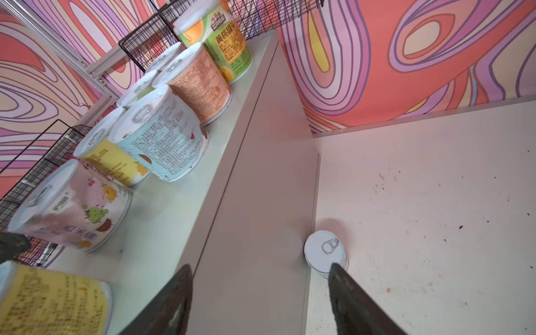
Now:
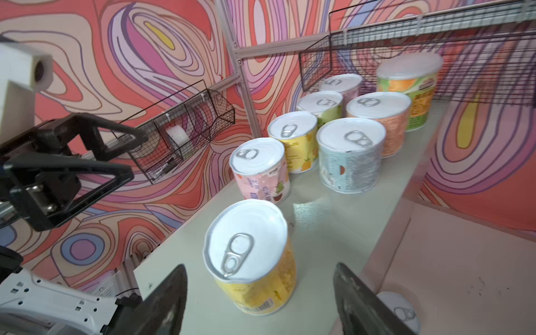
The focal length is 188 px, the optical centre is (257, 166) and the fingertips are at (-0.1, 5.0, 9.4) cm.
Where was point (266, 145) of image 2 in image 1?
[60, 173]
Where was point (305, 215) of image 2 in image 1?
[136, 230]
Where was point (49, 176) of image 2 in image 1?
out of view
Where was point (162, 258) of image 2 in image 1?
out of view
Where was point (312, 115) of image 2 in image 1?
[121, 109]
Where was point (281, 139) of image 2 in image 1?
[82, 155]
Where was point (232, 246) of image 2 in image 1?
out of view
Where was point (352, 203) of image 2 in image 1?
[181, 188]
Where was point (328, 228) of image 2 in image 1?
[153, 234]
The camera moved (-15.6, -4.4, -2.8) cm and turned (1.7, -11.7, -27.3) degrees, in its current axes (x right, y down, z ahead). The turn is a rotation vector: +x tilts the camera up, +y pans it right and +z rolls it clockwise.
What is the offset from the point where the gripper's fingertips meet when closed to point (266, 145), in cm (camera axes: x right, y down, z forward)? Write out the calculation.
Match in image 1: (60, 173)
Lens distortion: small
With the camera's turn undone = (60, 173) rotated by (-1.7, 11.7, 27.3) degrees = (140, 108)
Shift in x = 140 - 266 = -126 px
Pixels from centre = 140 - 257 = -117 px
Depth = (focal length · move right - pixels from centre · move ahead) / shift = (188 · (-15.6) - (-117) · (-2.8)) / (-126) = (-2932.8 - 327.6) / (-126) = -3260.4 / (-126) = 25.9 cm
Right of the camera ≈ 1.3 cm
Down from the camera ≈ -2.7 cm
Offset = (right, down, depth) - fingertips = (1.3, -2.7, 25.9) - (-0.1, 5.0, 9.4) = (1.4, -7.7, 16.5) cm
If I closed now, would that point be between the fingertips? no
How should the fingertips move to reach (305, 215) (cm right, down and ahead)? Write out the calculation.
Match in image 1: (136, 230)
Lens distortion: small
With the camera's turn undone = (136, 230) rotated by (-1.7, 11.7, 27.3) degrees = (168, 181)
Shift in x = 168 - 305 = -137 px
Pixels from centre = 168 - 257 = -89 px
Depth = (focal length · move right - pixels from centre · move ahead) / shift = (188 · (-15.6) - (-89) · (-2.8)) / (-137) = (-2932.8 - 249.2) / (-137) = -3182 / (-137) = 23.2 cm
Right of the camera ≈ 6.0 cm
Down from the camera ≈ 5.7 cm
Offset = (right, down, depth) - fingertips = (6.0, 5.7, 23.2) - (-0.1, 5.0, 9.4) = (6.1, 0.7, 13.8) cm
If I closed now, would that point be between the fingertips? no
